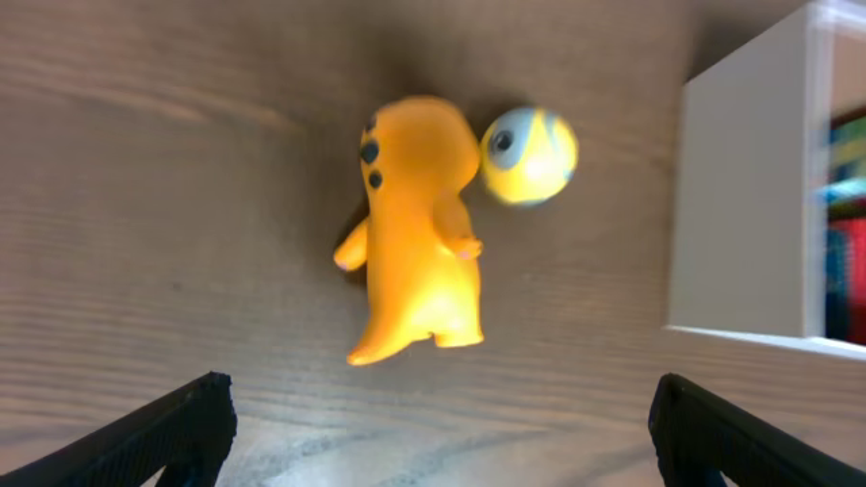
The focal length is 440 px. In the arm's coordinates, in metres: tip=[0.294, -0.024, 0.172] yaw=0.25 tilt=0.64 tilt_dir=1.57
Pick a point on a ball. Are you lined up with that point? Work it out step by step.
Ball: at (528, 141)
Spot straight below the gripper: (386, 353)
Gap right in the image ≈ 0.075 m
Gap up in the image ≈ 0.114 m
Image right, in the arm's axes = (cos(yaw), sin(yaw)) = (cos(0.25), sin(0.25)) = (0.969, 0.247)
Image up, in the arm's axes = (-sin(yaw), cos(yaw)) = (-0.247, 0.969)
Move = gap right * image right + gap up * image up = 0.075 * (0.969, 0.247) + 0.114 * (-0.247, 0.969) = (0.045, 0.129) m
Target = tip + move = (0.294, -0.024) + (0.045, 0.129) = (0.339, 0.105) m
Length of the move = sqrt(0.045^2 + 0.129^2) = 0.137 m
Lined up (within 0.02 m)? 0.137 >= 0.02, so no
